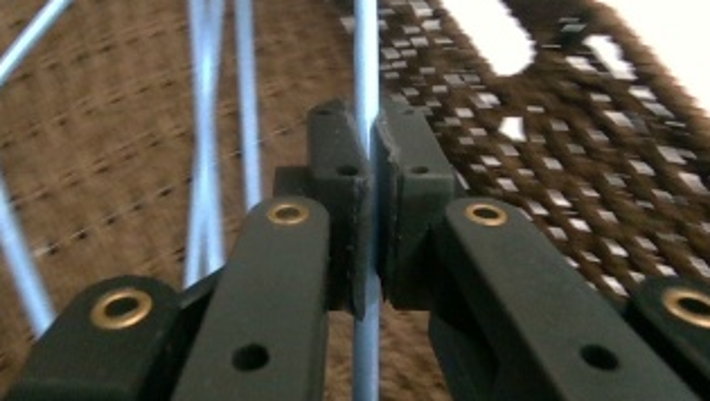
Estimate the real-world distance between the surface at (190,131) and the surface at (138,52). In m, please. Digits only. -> 0.044
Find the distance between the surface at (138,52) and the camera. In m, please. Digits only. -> 0.213
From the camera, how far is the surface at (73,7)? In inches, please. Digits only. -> 8.2
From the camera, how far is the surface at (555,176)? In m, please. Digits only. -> 0.201
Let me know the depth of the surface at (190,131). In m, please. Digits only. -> 0.210
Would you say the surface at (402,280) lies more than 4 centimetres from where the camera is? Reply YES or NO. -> YES
